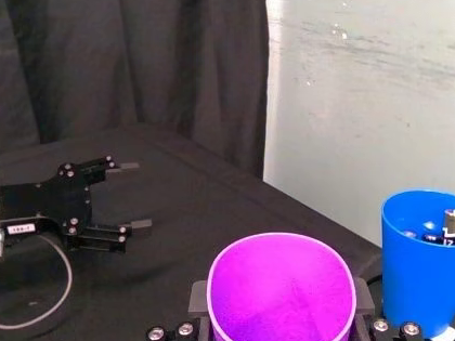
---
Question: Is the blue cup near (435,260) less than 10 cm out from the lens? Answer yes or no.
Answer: no

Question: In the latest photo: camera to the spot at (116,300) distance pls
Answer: The camera is 45.2 cm from the spot at (116,300).

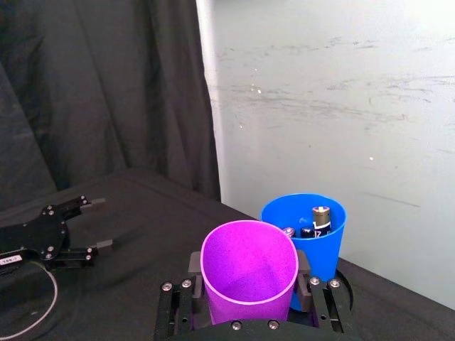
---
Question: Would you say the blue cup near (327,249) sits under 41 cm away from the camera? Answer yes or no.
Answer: yes

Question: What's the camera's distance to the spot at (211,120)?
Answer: Roughly 93.5 cm.

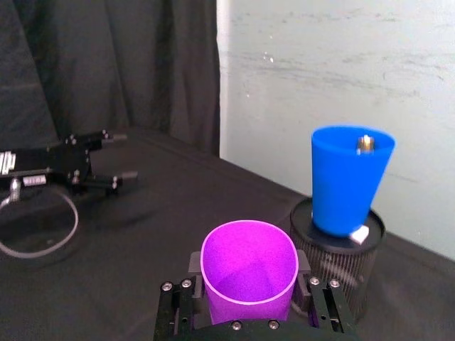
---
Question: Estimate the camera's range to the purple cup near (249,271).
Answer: Maybe 17.3 cm.

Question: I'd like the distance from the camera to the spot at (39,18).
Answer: Depth: 62.5 cm.

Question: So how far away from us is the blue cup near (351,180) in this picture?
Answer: Estimated at 20.7 cm.

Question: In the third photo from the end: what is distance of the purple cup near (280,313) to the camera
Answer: It's about 17.4 cm away.

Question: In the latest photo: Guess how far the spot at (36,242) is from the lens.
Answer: Close to 37.6 cm.

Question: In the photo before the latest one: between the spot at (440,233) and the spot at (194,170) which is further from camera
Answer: Looks like the spot at (194,170).

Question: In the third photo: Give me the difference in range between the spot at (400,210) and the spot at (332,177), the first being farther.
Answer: About 45.4 cm.

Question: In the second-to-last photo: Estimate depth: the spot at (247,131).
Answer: Depth: 88.9 cm.

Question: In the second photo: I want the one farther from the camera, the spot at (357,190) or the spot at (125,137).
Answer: The spot at (125,137) is further.

